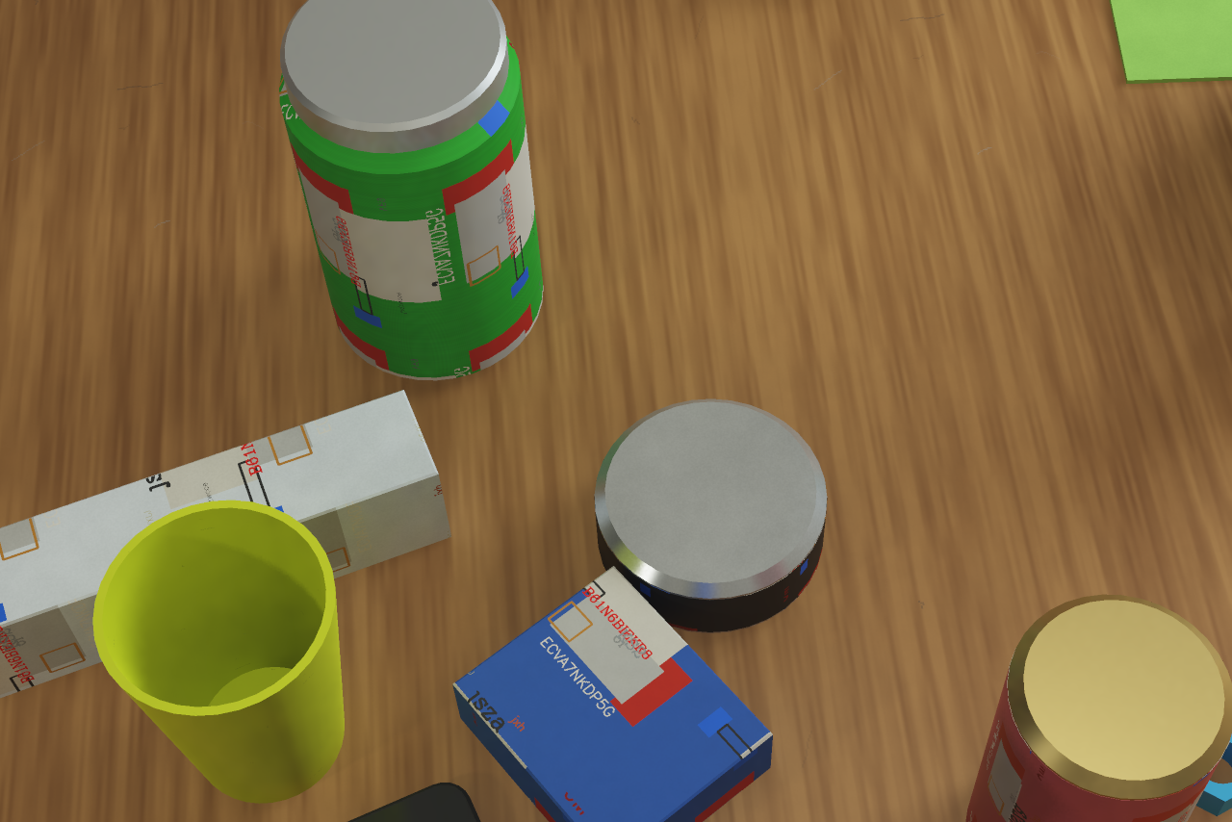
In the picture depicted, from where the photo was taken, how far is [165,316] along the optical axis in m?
0.826

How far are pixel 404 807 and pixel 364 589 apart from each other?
9.3 centimetres

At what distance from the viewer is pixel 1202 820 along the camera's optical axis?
0.692 metres

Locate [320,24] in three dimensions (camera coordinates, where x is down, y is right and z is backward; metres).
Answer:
(-0.136, -0.103, -0.704)

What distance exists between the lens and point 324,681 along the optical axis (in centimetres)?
65.4

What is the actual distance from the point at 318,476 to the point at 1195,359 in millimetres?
348

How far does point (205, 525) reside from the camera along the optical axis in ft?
2.181

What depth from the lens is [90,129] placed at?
88.4 centimetres

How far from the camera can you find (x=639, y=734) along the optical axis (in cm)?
68.4

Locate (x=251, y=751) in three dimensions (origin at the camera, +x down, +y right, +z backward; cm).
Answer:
(11.1, -11.9, -65.5)

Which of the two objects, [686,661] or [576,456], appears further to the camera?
[576,456]

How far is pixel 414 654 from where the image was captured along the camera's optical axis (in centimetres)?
73.7

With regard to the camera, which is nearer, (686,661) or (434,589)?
(686,661)

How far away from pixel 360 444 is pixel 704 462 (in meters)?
0.126

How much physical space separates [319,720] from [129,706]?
3.87 inches

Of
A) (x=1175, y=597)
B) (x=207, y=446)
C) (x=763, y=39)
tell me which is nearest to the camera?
(x=1175, y=597)

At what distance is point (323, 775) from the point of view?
28.01 inches

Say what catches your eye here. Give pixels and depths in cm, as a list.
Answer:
- box [612, 715]: 68.8 cm
- can [711, 513]: 72.5 cm
